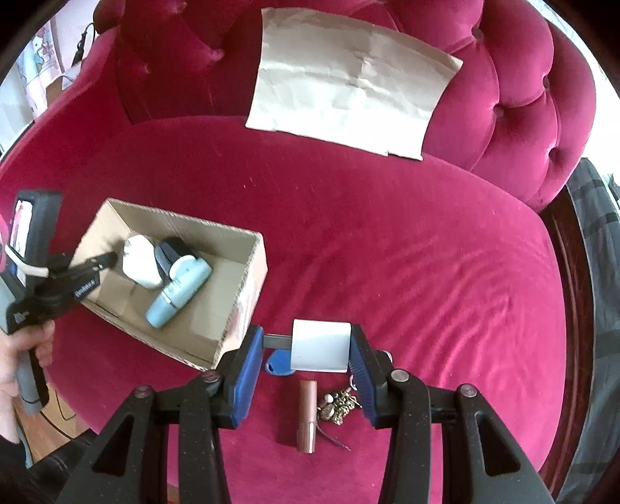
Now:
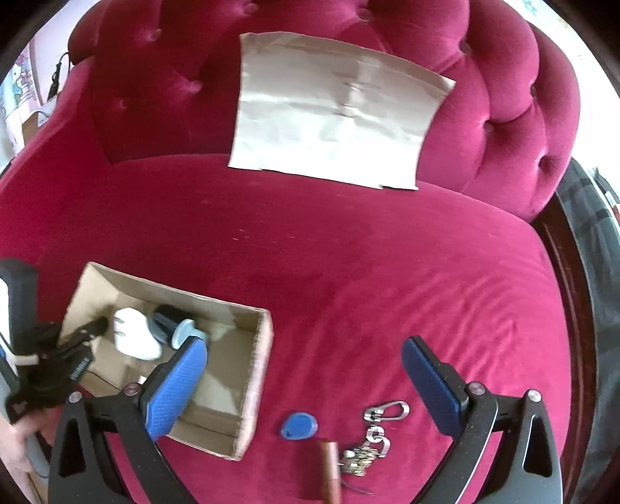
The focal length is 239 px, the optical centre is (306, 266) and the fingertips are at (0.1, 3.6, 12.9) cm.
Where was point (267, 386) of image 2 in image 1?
[257, 317]
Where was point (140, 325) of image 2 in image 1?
[147, 249]
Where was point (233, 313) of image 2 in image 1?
[231, 243]
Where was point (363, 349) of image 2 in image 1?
[353, 294]
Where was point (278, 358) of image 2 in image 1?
[271, 291]
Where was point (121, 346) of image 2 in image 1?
[125, 267]
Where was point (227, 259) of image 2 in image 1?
[234, 203]
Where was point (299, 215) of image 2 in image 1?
[305, 170]
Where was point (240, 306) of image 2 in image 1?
[237, 231]
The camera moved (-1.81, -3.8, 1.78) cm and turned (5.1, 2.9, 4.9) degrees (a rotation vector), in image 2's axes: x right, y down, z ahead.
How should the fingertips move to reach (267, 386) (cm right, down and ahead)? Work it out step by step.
In image 1: (257, 317)
Lens distortion: too large to triangulate
Depth by eye ≈ 20.6 cm
Right of the camera ≈ -3.7 cm
Down from the camera ≈ 11.5 cm
Offset = (right, down, depth) − fingertips = (-3.7, 11.5, 20.6) − (0.1, 3.6, 12.9) = (-3.8, 7.9, 7.7) cm
Would the fingertips close on that exact spot? no
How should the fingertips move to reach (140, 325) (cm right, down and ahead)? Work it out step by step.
In image 1: (147, 249)
Lens distortion: too large to triangulate
Depth by eye ≈ 18.2 cm
Right of the camera ≈ -15.9 cm
Down from the camera ≈ 5.6 cm
Offset = (right, down, depth) − fingertips = (-15.9, 5.6, 18.2) − (0.1, 3.6, 12.9) = (-16.0, 2.0, 5.3) cm
Would the fingertips close on that exact spot? no
